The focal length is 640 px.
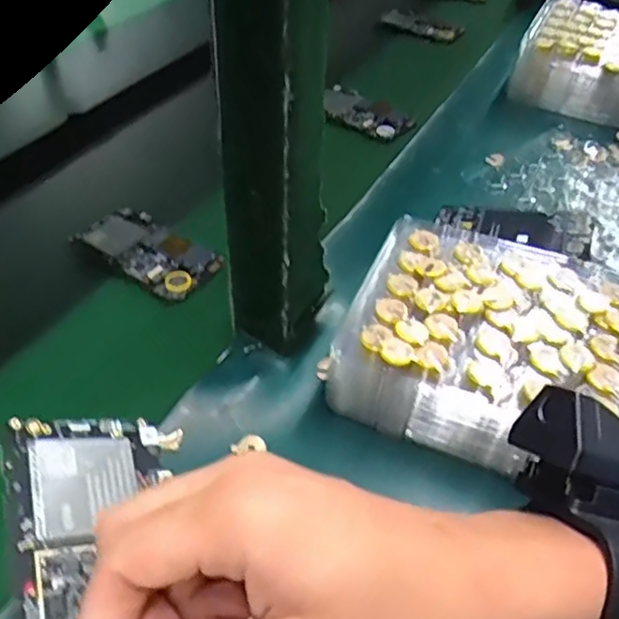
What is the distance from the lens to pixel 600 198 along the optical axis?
1.869ft

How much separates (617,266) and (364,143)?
296 mm

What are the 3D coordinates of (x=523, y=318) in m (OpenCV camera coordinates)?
(0.130, 0.005, 0.384)

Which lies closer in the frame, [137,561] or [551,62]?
[137,561]

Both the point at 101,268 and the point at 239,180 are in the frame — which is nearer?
the point at 239,180

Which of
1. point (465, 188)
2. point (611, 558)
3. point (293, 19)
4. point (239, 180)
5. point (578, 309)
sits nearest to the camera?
point (611, 558)

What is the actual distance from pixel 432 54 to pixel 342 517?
0.809 metres

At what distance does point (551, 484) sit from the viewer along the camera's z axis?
0.248 metres

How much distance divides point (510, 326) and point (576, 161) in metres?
0.303

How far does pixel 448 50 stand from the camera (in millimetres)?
863

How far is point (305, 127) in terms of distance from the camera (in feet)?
1.075

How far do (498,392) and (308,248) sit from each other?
13.7 centimetres

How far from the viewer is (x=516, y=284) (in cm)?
40.7

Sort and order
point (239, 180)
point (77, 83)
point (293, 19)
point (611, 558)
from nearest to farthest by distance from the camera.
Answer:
point (611, 558) < point (293, 19) < point (239, 180) < point (77, 83)

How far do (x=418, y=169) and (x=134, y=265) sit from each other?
11.07 inches

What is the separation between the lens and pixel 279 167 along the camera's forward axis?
1.073 ft

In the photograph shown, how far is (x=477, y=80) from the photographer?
0.750 m

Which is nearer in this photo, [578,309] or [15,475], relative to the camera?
[15,475]

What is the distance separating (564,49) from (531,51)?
0.119ft

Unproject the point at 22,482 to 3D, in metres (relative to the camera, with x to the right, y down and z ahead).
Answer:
(-0.109, 0.065, 0.240)

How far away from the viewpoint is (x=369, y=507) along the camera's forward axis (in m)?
0.209

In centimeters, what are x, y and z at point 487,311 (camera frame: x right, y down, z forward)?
(10.8, 0.1, 38.8)

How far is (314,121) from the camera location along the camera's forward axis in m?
0.338
